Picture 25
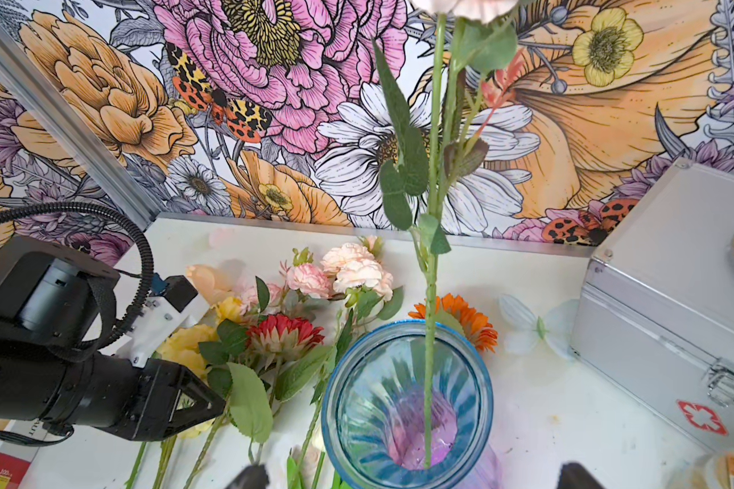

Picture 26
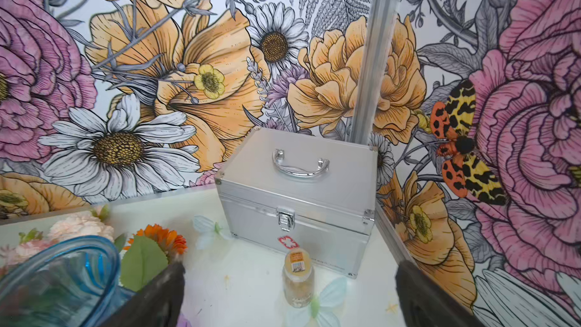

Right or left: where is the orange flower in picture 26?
left

